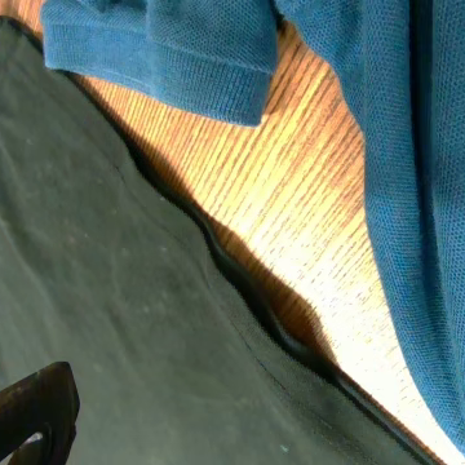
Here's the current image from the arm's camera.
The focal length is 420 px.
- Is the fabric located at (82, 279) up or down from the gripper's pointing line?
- down
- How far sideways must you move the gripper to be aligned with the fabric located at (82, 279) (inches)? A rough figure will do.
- 4 in to the left
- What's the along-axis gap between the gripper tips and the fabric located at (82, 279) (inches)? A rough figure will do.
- 5 in
